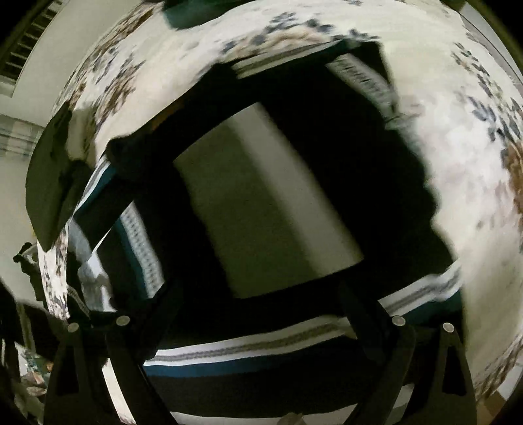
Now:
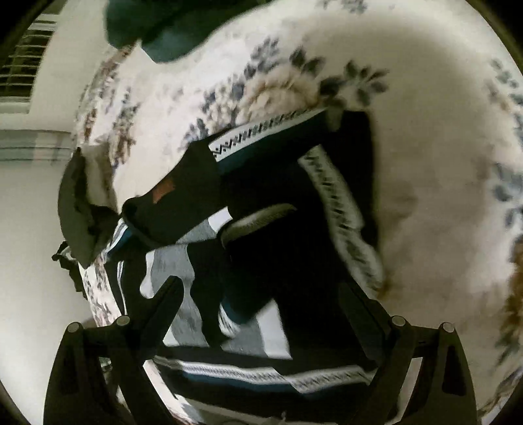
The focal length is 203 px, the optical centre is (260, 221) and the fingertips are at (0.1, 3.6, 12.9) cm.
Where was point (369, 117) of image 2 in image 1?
[378, 47]
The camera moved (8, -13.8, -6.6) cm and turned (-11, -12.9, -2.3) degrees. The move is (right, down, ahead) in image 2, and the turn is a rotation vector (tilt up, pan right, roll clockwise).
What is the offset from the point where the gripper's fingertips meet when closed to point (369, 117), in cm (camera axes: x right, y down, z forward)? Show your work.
Match in image 1: (378, 47)
Lens distortion: too large to triangulate
Depth by eye ~ 14.4 cm
Right of the camera ~ 9.7 cm
Down from the camera ~ -9.3 cm
From the fingertips = (right, down, depth) - fingertips = (9.7, -9.3, 14.4) - (0.1, 3.6, 12.9) = (9.6, -12.9, 1.5) cm
If I closed now, would that point be between the fingertips? no
